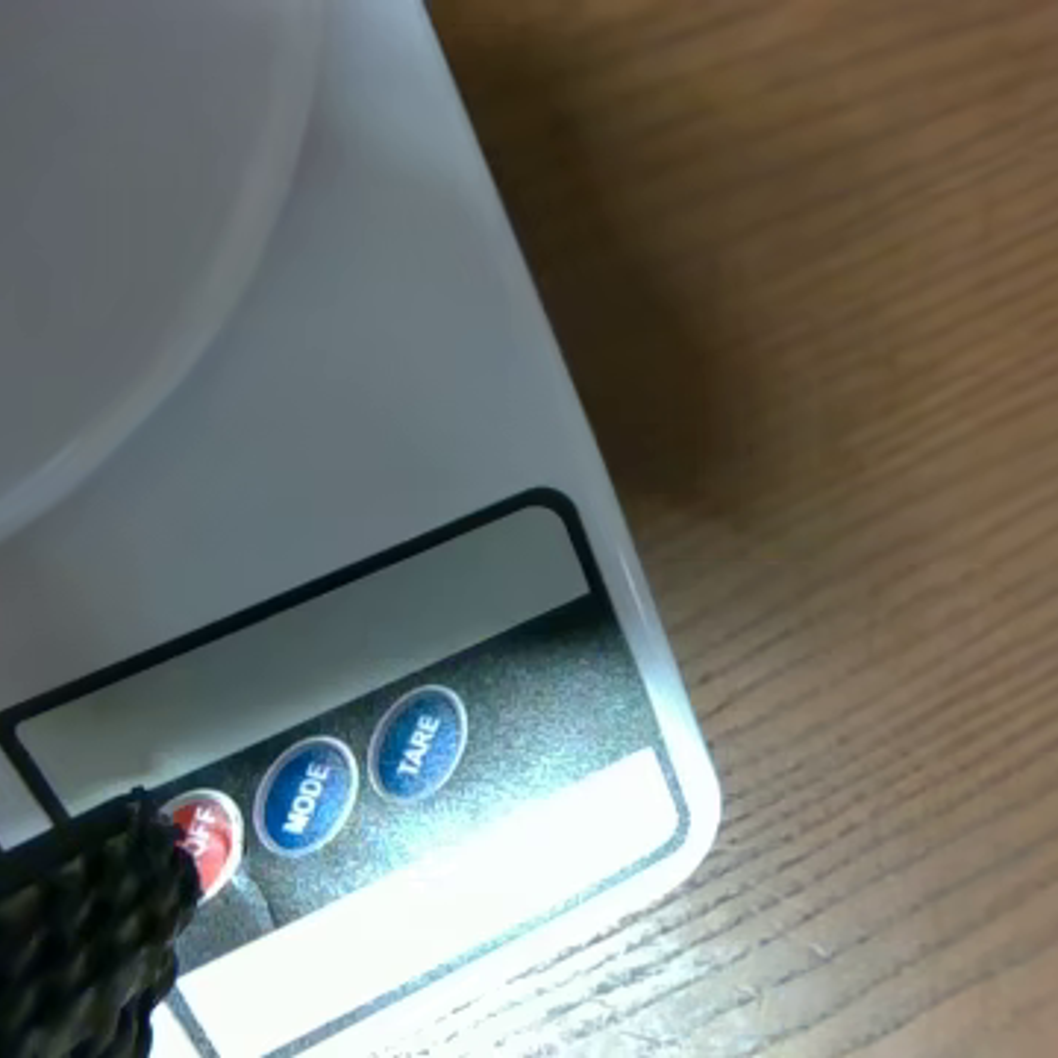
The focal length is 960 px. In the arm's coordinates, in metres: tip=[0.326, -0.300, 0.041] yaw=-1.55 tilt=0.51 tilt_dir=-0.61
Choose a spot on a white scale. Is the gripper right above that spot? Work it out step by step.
White scale: pixel (274, 606)
Where the gripper would land: (568, 777)
Error right in the image ≈ -0.036 m
Error up in the image ≈ 0.024 m
Image right, in the arm's axes = (cos(yaw), sin(yaw)) = (cos(-1.55), sin(-1.55)) = (0.021, -1.000)
Image up, in the arm's axes = (-sin(yaw), cos(yaw)) = (1.000, 0.021)
Move = error right × image right + error up × image up = -0.036 × (0.021, -1.000) + 0.024 × (1.000, 0.021) = (0.023, 0.037) m
New position = tip + move = (0.326, -0.300) + (0.023, 0.037) = (0.349, -0.263) m
Distance to move = √(0.023² + 0.037²) = 0.044 m
Lined up (within 0.02 m)? 0.044 ≥ 0.02, so no
